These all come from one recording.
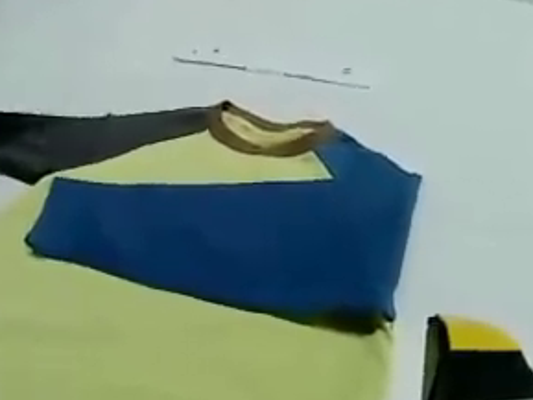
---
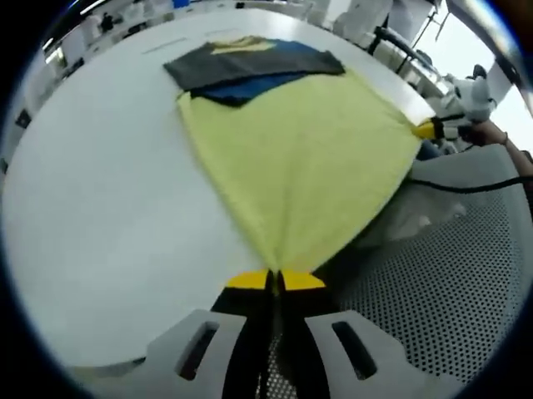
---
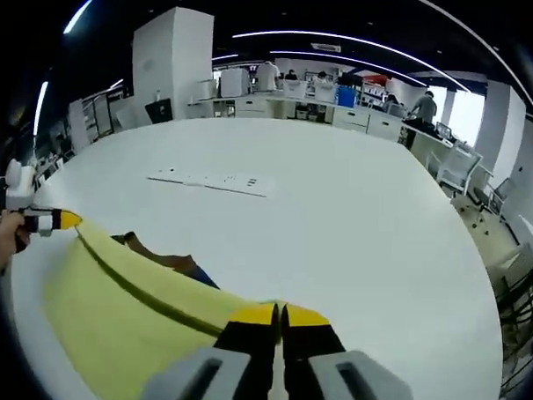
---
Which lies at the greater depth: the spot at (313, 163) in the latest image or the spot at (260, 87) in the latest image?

spot at (260, 87) in the latest image

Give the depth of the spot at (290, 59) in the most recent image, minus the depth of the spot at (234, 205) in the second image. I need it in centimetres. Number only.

488.8

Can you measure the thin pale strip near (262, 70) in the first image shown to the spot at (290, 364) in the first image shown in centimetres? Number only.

39.7

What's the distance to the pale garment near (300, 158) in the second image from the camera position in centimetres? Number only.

16.8

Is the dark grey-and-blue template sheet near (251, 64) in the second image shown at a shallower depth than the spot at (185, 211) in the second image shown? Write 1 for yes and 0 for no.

0

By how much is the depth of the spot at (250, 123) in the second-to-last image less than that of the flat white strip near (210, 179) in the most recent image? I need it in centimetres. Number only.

16.8

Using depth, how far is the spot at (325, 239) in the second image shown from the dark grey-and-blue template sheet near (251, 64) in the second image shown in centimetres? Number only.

27.2

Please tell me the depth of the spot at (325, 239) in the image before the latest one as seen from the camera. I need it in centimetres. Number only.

13.9

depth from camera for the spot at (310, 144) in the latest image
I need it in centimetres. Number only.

51.9

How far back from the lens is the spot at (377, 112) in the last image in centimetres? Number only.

193.9

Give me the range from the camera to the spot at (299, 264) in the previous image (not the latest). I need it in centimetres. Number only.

12.8

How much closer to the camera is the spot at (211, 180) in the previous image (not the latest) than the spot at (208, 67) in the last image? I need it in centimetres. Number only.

232.8

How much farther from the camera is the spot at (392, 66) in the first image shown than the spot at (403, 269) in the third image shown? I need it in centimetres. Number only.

33.1

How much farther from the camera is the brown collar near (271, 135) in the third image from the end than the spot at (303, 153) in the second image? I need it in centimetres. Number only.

22.3

